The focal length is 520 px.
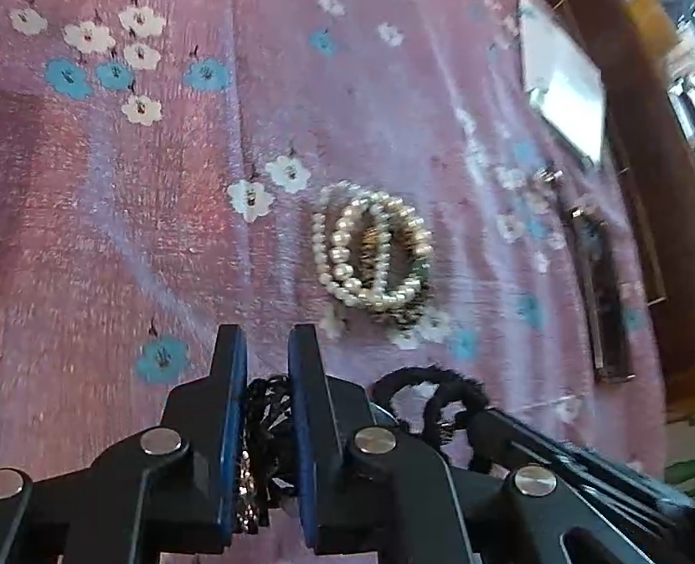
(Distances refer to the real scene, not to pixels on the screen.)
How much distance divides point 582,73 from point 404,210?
0.443 meters

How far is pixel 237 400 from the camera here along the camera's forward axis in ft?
0.306

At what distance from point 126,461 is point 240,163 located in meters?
0.202

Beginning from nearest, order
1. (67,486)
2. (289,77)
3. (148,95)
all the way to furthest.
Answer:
(67,486)
(148,95)
(289,77)

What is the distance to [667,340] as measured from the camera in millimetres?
608

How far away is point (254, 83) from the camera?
10.79 inches

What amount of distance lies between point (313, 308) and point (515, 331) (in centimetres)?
16.4

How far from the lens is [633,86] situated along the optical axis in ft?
2.214

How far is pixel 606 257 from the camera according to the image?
0.458m

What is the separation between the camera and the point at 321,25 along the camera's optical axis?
32.3 cm

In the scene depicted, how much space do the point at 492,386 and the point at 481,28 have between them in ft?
1.160

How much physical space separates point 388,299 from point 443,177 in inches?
4.73

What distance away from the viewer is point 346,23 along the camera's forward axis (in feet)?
1.118

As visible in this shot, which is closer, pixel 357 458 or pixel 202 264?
pixel 357 458

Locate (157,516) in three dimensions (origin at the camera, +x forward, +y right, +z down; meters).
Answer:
(0.068, -0.027, 0.036)

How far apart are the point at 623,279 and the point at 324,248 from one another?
14.32 inches

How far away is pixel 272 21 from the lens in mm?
297

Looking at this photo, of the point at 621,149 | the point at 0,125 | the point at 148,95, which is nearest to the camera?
the point at 0,125

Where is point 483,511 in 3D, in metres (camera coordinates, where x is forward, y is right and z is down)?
(0.074, 0.022, 0.036)

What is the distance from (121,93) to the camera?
22.3cm

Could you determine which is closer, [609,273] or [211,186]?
[211,186]

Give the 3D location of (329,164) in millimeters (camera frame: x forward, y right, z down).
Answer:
(289, -10, -67)
